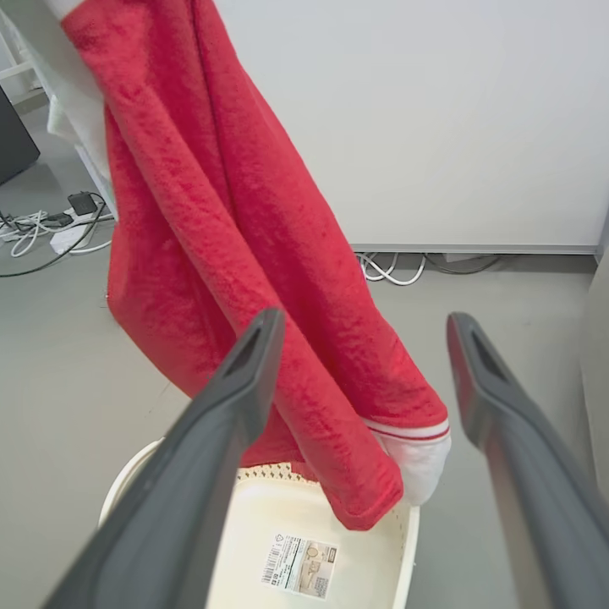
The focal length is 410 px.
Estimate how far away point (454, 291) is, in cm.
82.2
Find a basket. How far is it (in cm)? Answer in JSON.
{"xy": [298, 561], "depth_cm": 48.6}
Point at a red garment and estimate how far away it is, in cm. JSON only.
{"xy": [230, 246], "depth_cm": 15.2}
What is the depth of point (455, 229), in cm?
78.0
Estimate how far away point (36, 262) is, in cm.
112.7
